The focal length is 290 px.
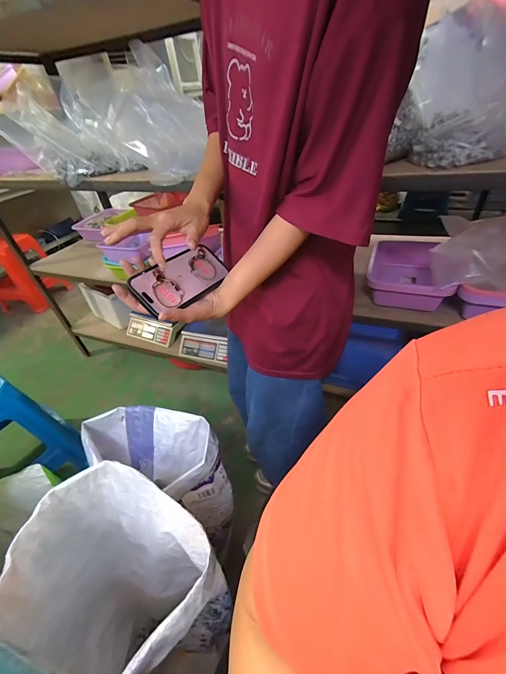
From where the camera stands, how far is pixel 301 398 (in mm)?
631

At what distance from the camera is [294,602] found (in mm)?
161

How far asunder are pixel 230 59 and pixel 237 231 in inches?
8.98

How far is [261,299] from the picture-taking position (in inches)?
19.85

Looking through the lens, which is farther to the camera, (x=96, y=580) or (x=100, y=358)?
(x=100, y=358)

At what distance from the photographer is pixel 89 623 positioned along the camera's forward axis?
58.1 centimetres

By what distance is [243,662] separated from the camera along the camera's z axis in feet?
0.584

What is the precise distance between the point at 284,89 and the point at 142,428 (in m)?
0.703

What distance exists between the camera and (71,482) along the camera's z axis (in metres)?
0.476

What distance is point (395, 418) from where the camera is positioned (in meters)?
0.128

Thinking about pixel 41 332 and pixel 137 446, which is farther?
pixel 41 332

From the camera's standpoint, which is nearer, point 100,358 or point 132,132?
point 132,132

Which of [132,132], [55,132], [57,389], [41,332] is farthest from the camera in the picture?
[41,332]

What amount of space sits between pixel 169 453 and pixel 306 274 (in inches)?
20.22

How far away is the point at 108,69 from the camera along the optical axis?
990 millimetres

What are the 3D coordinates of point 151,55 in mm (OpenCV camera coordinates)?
(-372, -1030, 1043)

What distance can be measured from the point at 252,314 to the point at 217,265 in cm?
11.9

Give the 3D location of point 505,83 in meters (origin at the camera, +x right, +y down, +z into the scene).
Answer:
(0.376, -0.378, 0.426)

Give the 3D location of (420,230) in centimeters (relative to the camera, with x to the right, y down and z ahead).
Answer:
(128.9, -82.1, 220.1)

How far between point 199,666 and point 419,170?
1116 mm

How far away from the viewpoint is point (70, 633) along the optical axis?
53.5 centimetres

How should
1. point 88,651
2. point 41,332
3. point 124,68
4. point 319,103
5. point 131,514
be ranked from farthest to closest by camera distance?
1. point 41,332
2. point 124,68
3. point 88,651
4. point 131,514
5. point 319,103

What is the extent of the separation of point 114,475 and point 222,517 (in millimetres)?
357
